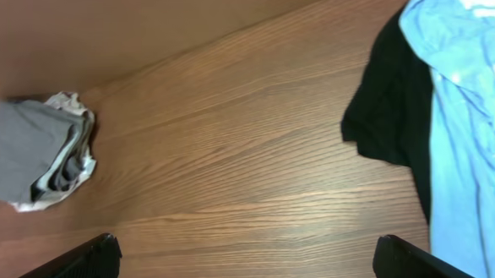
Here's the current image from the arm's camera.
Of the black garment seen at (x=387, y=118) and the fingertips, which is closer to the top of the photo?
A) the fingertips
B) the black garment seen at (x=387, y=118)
B
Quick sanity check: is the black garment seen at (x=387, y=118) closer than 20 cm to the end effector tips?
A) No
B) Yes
A
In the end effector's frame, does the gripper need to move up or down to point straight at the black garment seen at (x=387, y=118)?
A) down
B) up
A
